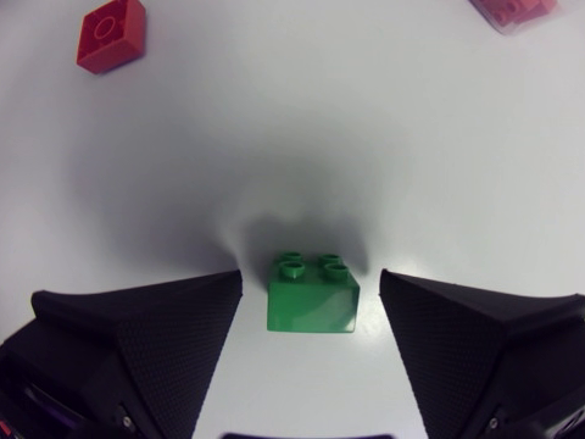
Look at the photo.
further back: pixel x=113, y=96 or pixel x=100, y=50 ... pixel x=113, y=96
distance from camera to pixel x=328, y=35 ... 4.3 inches
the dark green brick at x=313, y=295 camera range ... 3.6 inches
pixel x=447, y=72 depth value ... 4.4 inches
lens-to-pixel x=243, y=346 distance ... 5.0 inches
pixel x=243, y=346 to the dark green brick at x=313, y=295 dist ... 2.4 inches
